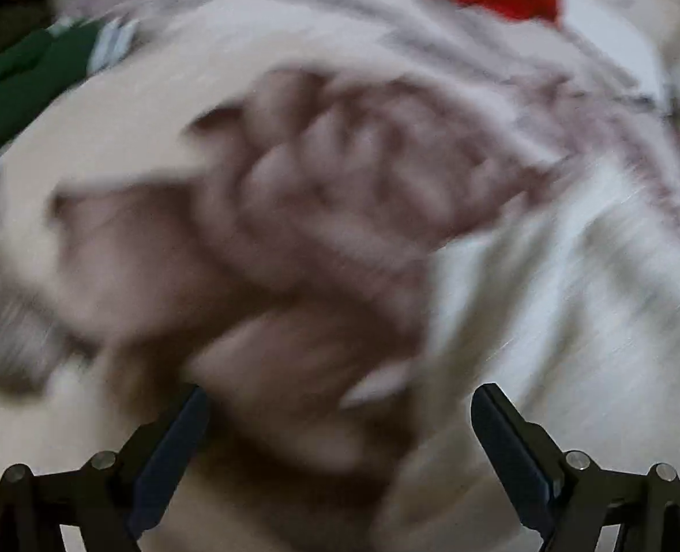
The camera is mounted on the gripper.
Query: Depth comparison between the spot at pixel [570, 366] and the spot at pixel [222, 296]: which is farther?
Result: The spot at pixel [570, 366]
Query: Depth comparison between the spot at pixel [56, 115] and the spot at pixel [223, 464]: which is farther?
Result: The spot at pixel [56, 115]
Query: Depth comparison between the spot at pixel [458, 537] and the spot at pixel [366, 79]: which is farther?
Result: The spot at pixel [366, 79]
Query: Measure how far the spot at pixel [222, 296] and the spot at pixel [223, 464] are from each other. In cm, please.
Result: 9.8 centimeters
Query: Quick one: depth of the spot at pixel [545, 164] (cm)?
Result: 36.2 centimeters
